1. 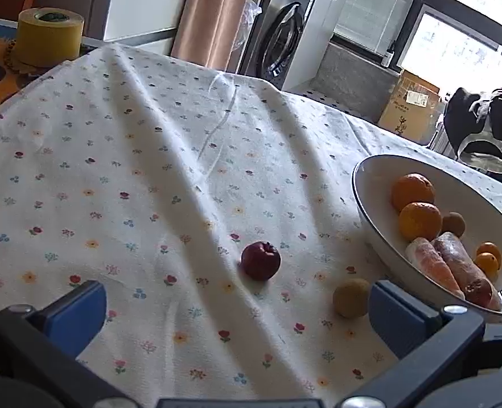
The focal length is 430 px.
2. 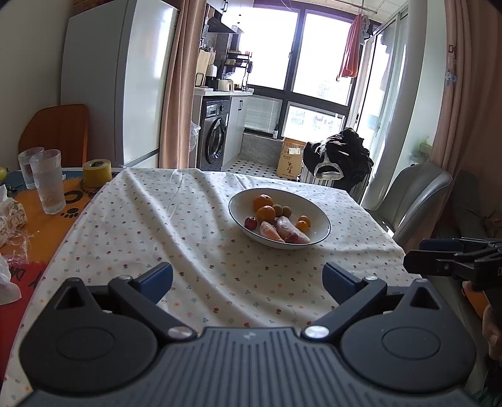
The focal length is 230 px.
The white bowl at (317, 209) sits 19.4 inches from the camera.
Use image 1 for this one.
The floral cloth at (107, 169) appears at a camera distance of 11.9 inches.
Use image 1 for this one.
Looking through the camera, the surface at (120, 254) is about 9.5 inches away.
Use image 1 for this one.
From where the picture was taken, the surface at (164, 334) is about 8.4 inches away.
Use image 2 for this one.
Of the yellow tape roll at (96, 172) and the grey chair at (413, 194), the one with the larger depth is the grey chair.
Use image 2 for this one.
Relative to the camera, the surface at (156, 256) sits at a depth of 13.3 inches.
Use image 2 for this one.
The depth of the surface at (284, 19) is 85.4 inches.
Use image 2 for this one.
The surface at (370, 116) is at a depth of 70.4 inches.
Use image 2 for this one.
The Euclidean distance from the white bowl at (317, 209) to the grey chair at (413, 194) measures 36.9 inches.
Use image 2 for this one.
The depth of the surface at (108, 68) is 30.0 inches.
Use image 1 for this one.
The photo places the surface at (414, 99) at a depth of 90.7 inches.
